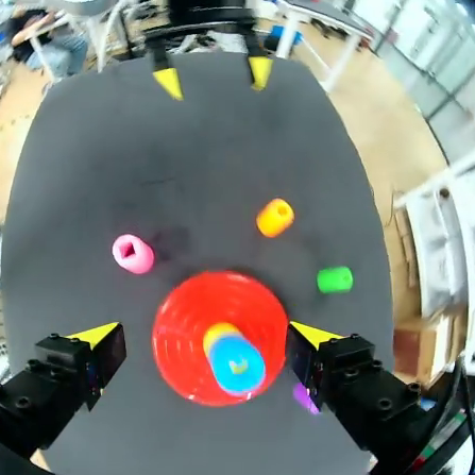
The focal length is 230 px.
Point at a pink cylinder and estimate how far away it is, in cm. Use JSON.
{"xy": [132, 252], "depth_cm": 24.2}
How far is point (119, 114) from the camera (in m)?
0.326
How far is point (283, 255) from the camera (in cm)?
29.4
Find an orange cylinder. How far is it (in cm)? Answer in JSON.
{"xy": [275, 217], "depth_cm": 25.3}
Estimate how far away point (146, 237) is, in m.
0.288
